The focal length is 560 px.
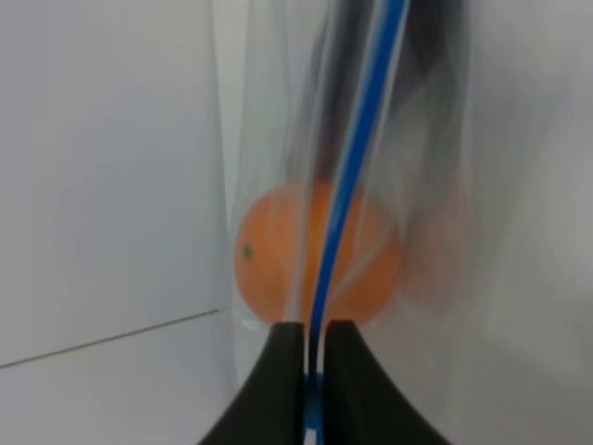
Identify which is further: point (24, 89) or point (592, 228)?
point (24, 89)

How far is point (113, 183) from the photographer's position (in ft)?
1.330

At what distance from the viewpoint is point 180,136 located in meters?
0.409

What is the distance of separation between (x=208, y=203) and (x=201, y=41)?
118 mm

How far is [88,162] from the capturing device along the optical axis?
1.299ft

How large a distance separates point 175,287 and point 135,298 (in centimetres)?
3.1

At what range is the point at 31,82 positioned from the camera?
0.368 metres

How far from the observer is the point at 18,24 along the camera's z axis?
1.170 ft

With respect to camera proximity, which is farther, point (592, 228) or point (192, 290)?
point (192, 290)

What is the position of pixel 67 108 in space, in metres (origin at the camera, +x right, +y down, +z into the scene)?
(-0.153, -0.074, 0.380)

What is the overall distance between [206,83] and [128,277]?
157 mm

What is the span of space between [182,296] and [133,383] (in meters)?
0.082

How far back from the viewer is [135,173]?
0.407m

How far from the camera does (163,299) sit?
1.462 feet

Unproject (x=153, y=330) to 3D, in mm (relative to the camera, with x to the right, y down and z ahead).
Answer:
(-113, 89, 451)

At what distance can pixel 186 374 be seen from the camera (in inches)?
18.22

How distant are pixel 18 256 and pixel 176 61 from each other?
0.584 feet

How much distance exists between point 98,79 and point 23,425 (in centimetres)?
28.6

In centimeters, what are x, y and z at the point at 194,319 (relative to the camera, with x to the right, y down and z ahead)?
(-8.1, 8.0, 45.4)

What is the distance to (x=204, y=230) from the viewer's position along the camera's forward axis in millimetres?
439
